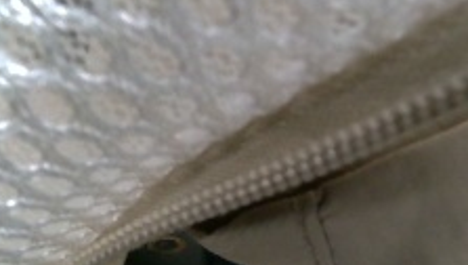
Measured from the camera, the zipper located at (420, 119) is 5.3 centimeters away.
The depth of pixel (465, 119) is 5.6 centimeters.
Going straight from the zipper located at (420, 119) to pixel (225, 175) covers 2.6 centimeters.
